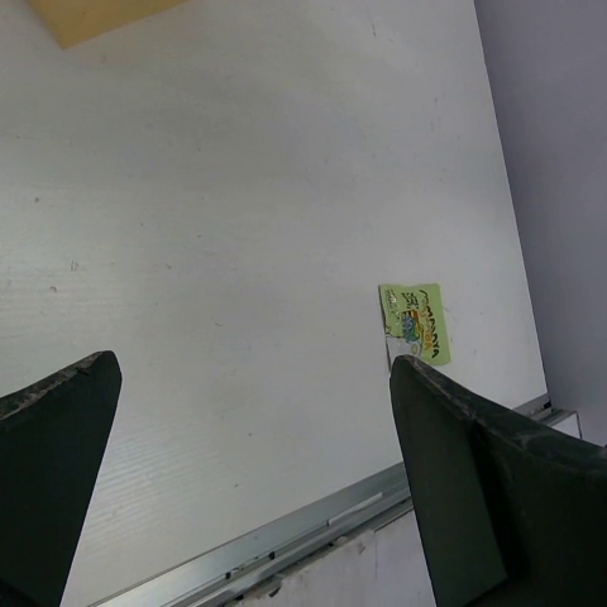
<question>How far is the fingertip position from the green packet? Answer in a sentence.</question>
<answer>The straight-line distance between the gripper tips and the green packet is 40.5 cm.</answer>
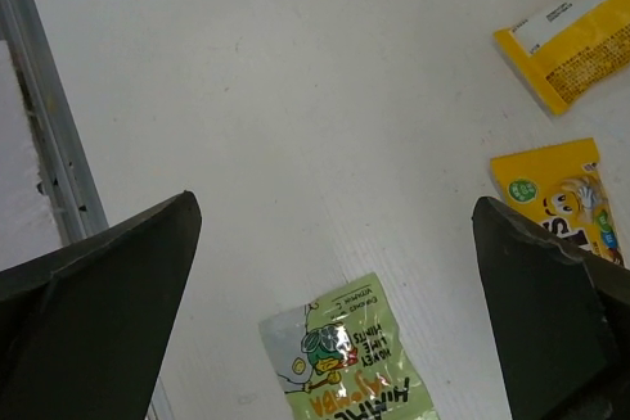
<question>How far is the fingertip position from the bagged green packet at (354, 389)? Answer in a sentence.</question>
<answer>The straight-line distance between the gripper tips and the bagged green packet at (354, 389) is 20.9 cm.</answer>
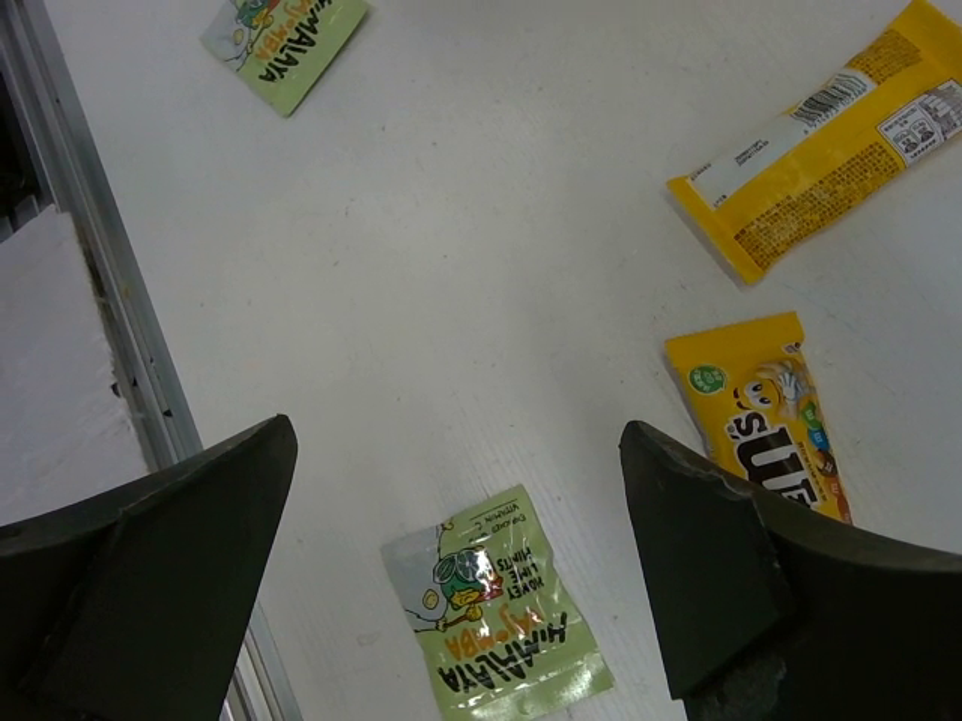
<question>How far is the fingertip position from the bagged green packet at (508, 646)? Answer in a sentence.</question>
<answer>The straight-line distance between the gripper tips and the bagged green packet at (508, 646) is 19.2 cm.</answer>
